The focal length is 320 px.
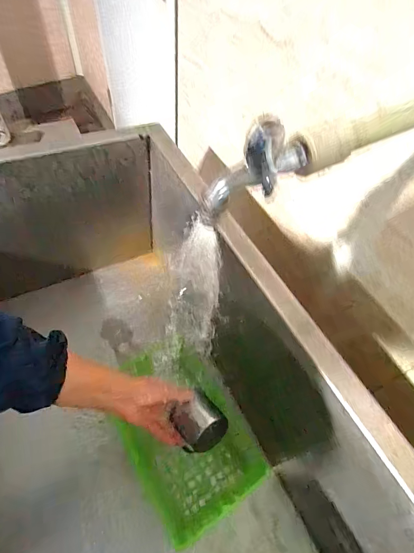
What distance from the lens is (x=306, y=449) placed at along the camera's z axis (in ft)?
2.118

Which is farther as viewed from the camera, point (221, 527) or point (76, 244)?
point (76, 244)

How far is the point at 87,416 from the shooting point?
28.12 inches

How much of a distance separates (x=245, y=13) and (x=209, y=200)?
65.7 cm

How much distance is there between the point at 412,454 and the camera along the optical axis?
0.378m

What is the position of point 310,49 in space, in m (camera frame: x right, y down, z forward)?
(0.174, -0.380, 0.543)

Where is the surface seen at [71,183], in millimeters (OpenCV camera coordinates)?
(-292, -200, 697)

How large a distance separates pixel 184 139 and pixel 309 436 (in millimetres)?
868

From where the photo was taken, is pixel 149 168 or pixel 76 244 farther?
pixel 76 244

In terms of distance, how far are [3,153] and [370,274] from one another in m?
0.711

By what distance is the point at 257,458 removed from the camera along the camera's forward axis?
67.9 cm

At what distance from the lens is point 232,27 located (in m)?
0.724

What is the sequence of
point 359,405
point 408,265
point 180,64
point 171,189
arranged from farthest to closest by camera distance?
1. point 180,64
2. point 171,189
3. point 408,265
4. point 359,405

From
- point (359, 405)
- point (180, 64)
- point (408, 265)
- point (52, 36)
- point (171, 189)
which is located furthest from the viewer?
point (52, 36)

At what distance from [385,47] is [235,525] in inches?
33.75

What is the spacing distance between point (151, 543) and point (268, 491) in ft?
0.814

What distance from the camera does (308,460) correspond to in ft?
2.104

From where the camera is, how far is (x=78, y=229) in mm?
805

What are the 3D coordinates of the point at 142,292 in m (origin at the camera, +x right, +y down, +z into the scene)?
(-0.180, 0.043, 0.900)

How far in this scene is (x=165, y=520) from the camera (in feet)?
2.113

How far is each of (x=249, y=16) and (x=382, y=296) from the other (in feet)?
2.047

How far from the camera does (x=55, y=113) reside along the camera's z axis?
2102 mm

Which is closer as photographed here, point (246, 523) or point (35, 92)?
point (246, 523)
